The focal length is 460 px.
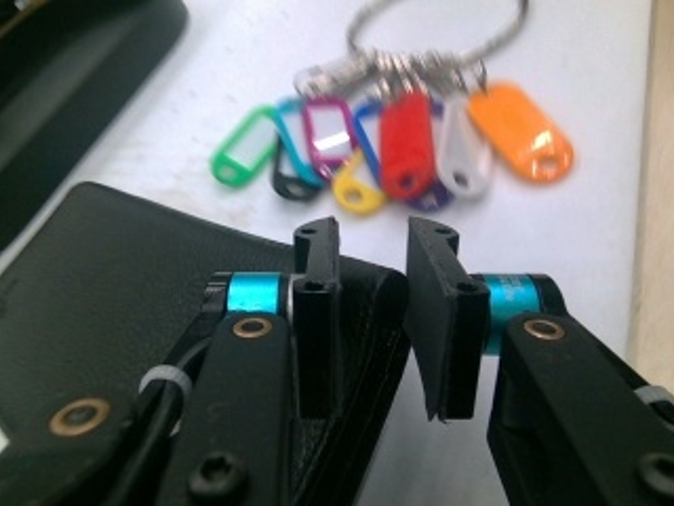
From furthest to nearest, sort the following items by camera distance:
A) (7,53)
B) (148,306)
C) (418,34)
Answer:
(7,53) > (418,34) > (148,306)

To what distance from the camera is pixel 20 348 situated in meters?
0.168

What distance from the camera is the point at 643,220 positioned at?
0.462 ft

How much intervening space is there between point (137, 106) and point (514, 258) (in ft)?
0.799

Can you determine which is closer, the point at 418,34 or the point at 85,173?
the point at 418,34

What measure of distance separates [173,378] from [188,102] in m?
0.233

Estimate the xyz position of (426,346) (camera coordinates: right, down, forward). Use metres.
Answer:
(0.018, 0.019, 0.091)

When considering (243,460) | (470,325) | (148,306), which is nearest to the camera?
(243,460)

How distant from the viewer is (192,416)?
0.179 ft

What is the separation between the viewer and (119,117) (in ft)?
0.922

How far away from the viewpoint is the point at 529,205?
156 mm

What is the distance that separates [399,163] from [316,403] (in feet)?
0.342

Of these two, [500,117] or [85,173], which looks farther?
[85,173]

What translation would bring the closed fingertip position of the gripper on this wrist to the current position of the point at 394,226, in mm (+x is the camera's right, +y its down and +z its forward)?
(13, -17, 55)

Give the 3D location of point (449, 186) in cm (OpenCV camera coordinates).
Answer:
(3.9, -2.3, 15.9)

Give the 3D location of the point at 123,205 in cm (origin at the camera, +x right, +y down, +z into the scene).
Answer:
(-9.1, -2.0, 19.3)

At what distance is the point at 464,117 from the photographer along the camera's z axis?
6.91 inches

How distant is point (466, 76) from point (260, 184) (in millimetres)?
98

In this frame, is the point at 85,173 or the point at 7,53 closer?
the point at 85,173

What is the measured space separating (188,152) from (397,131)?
11.9 centimetres

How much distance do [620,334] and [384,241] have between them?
0.078m

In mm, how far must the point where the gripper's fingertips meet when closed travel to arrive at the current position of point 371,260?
50

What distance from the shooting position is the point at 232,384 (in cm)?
6.0

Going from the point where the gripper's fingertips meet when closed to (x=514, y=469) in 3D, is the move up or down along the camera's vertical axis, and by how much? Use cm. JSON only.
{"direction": "down", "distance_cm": 2.7}

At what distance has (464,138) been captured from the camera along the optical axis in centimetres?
17.0

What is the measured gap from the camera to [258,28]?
28.9cm

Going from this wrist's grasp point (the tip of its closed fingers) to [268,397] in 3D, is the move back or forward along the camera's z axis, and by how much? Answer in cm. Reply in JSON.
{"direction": "back", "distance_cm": 5.6}
